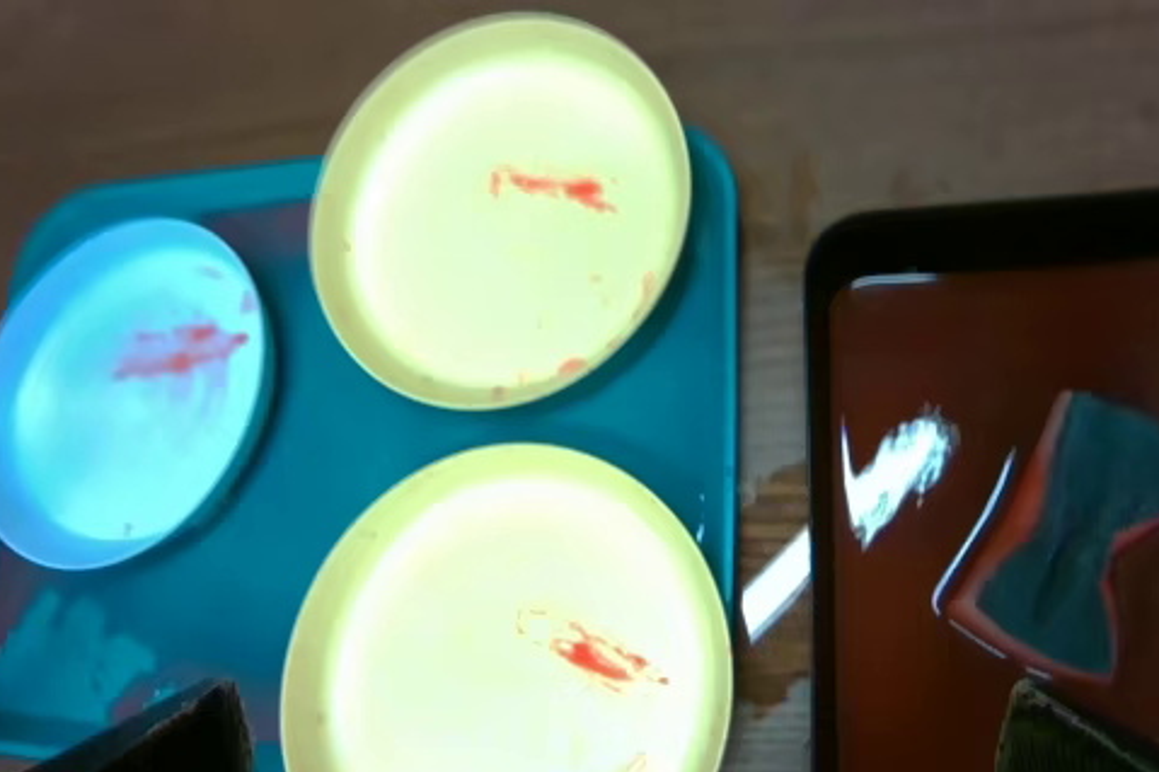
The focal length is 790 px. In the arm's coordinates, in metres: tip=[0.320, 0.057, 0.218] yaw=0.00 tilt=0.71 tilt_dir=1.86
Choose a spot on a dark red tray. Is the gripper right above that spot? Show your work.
Dark red tray: pixel (869, 727)
Where the gripper would land: (758, 660)
Gap right in the picture ≈ 0.040 m
Gap up in the picture ≈ -0.023 m
Picture right, in the arm's axes = (cos(yaw), sin(yaw)) = (cos(0.00), sin(0.00)) = (1.000, 0.000)
Picture up, in the arm's axes = (-sin(yaw), cos(yaw)) = (0.000, 1.000)
Move = gap right × picture right + gap up × picture up = 0.040 × (1.000, 0.000) + (-0.023) × (0.000, 1.000) = (0.040, -0.023) m
New position = tip + move = (0.320, 0.057) + (0.040, -0.023) = (0.360, 0.034) m
Length of the move = √(0.040² + (-0.023)²) = 0.046 m
Lined up (within 0.02 m)? 0.046 ≥ 0.02, so no
